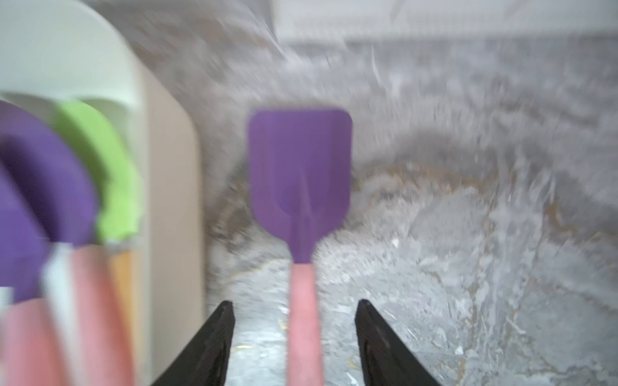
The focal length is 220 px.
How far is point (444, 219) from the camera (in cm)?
16.2
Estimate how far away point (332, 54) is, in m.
0.17
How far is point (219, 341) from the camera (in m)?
0.08
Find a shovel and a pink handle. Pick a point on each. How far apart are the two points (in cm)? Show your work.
Shovel: pixel (299, 141), depth ≈ 15.8 cm
Pink handle: pixel (305, 367), depth ≈ 14.4 cm
Offset in the image plane ≈ 14.4 cm
Depth offset = 15.8 - 14.4 = 1.4 cm
Straight-line distance = sqrt(offset in the image plane^2 + depth offset^2) = sqrt(14.4^2 + 1.4^2) = 14.5 cm
